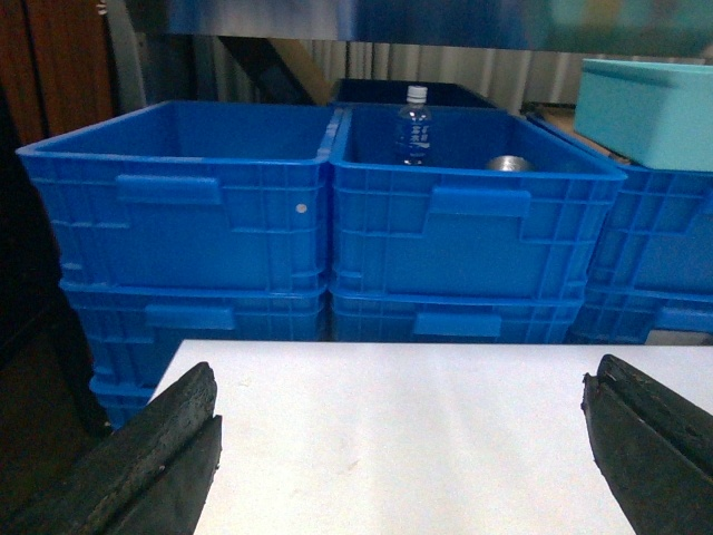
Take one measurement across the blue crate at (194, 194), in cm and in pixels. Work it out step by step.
True size ~ 29.7 cm
Opposite edges: (38, 188), (327, 200)
Size in pixels = sqrt((327 - 38)**2 + (200 - 188)**2) = 289 px
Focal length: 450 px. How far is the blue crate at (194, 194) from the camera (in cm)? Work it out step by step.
Depth = focal length * true size / size in pixels = 450 * 29.7 / 289 = 46.2 cm
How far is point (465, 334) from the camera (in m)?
0.55
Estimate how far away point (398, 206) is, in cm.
48.2
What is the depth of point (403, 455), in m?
0.40
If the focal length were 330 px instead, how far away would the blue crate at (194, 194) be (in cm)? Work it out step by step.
Depth = focal length * true size / size in pixels = 330 * 29.7 / 289 = 33.9 cm
